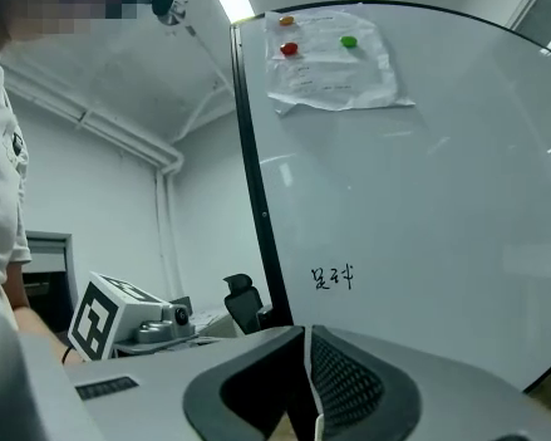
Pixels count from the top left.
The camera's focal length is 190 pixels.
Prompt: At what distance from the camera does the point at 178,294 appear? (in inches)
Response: 90.5 inches

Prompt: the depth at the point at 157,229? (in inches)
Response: 94.4 inches

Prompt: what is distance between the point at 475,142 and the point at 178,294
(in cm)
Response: 284.6 centimetres

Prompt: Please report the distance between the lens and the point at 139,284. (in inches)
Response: 74.9 inches

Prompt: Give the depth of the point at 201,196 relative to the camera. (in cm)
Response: 258.6 centimetres

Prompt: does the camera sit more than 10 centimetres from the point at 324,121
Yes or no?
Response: Yes

